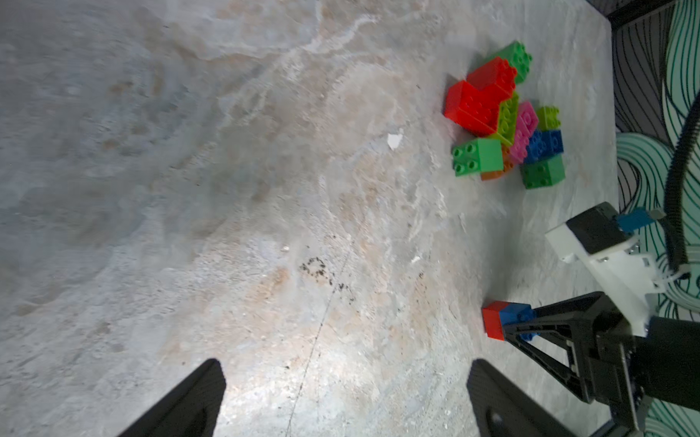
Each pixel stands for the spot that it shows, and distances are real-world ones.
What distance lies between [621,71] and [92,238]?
89.5 cm

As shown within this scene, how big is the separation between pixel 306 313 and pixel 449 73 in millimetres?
292

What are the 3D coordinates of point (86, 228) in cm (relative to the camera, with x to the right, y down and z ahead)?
(-14.9, 0.5, 14.3)

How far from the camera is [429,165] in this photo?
0.28 m

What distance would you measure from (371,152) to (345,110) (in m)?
0.04

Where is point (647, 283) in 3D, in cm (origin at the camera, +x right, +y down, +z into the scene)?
(22.0, 4.5, 19.4)

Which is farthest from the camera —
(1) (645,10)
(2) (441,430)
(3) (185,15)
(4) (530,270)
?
(1) (645,10)

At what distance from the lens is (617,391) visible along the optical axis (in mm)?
189

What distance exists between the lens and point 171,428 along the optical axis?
6.5 cm

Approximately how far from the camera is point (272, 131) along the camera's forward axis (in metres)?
0.20

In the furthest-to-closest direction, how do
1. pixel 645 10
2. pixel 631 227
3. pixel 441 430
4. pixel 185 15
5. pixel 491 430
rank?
1. pixel 645 10
2. pixel 441 430
3. pixel 631 227
4. pixel 185 15
5. pixel 491 430

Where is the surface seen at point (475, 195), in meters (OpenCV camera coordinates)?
(0.151, -0.026, 0.314)

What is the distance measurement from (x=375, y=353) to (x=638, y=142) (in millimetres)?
700

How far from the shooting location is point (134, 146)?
156 mm

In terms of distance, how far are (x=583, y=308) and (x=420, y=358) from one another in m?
0.16

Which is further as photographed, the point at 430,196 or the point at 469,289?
the point at 469,289

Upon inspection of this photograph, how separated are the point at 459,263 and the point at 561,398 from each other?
11.23 inches

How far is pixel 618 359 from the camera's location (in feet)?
0.62

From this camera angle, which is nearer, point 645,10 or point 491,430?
point 491,430

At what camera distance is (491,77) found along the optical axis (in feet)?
0.92

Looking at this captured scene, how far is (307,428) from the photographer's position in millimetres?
198

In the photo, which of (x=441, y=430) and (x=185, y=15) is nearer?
(x=185, y=15)

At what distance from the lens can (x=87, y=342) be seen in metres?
0.14
